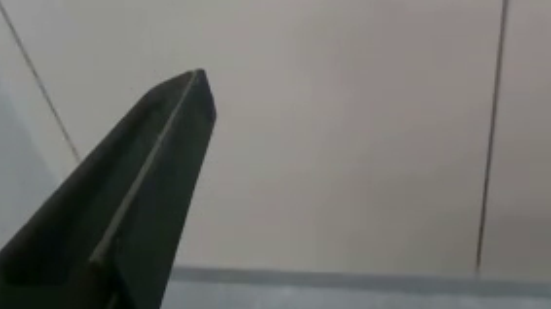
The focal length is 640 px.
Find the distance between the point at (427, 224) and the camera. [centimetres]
Estimated at 65.9 cm.
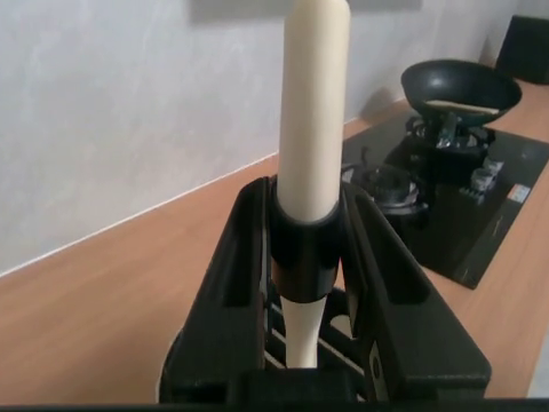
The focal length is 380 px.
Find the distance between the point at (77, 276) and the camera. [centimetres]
Estimated at 51.1 cm.
